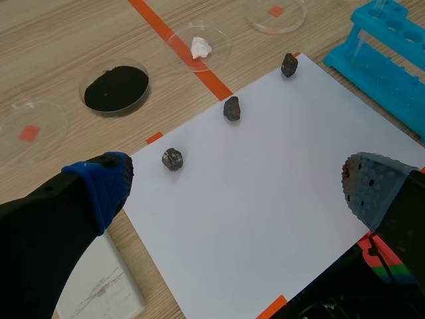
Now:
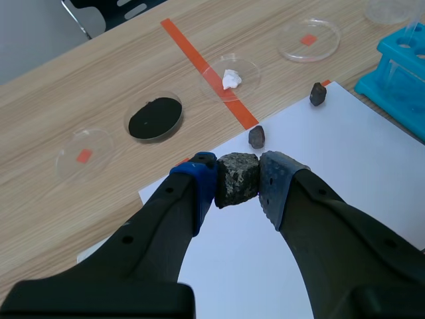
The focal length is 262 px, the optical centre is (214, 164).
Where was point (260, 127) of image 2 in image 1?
[236, 98]
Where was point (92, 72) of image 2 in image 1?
[29, 33]
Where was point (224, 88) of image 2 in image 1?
[194, 57]
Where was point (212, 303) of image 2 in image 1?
[201, 282]
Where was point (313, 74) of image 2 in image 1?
[282, 46]
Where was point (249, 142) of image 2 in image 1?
[224, 114]
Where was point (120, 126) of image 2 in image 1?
[74, 98]
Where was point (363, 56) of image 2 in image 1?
[328, 31]
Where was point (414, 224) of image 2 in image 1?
hidden
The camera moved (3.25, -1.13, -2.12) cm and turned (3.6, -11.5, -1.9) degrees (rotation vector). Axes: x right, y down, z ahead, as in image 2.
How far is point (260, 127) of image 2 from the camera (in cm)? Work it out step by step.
Same point in image 1: (236, 98)
Lens distortion: small
Without the rotation = (236, 98) rotated by (-3.6, 11.5, 1.9) degrees = (292, 115)
Disparity in x = 292 - 260 = 32 px
Pixels from centre = 292 - 214 = 78 px
Depth = (focal length * move right - pixels from centre * move ahead) / disparity = (262 * 3.25 - 78 * (-2.12)) / 32 = (851.5 - (-165.36)) / 32 = 1016.86 / 32 = 31.8 cm
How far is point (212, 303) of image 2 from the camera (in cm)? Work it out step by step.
Same point in image 1: (201, 282)
Lens distortion: small
Without the rotation = (201, 282) rotated by (-3.6, 11.5, 1.9) degrees = (250, 304)
Disparity in x = 250 - 212 = 38 px
Pixels from centre = 250 - 214 = 36 px
Depth = (focal length * move right - pixels from centre * move ahead) / disparity = (262 * 3.25 - 36 * (-2.12)) / 38 = (851.5 - (-76.32)) / 38 = 927.82 / 38 = 24.4 cm
